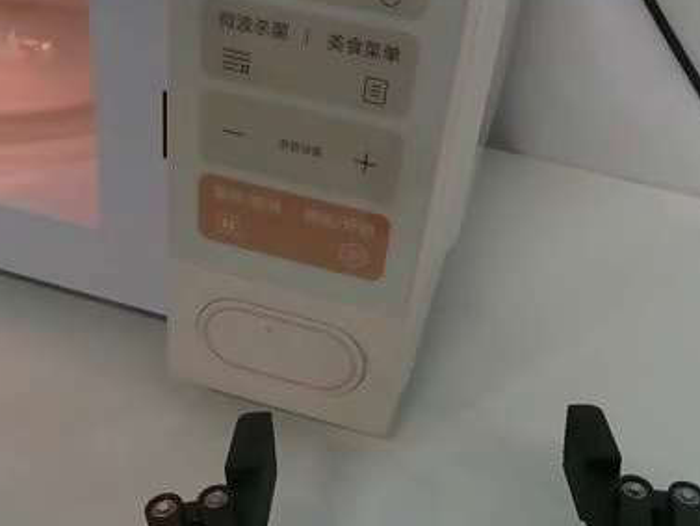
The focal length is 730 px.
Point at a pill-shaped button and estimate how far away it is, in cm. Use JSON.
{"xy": [275, 352], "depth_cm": 24.3}
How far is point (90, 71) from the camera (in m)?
0.215
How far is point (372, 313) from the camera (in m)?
0.227
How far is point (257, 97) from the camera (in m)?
0.202
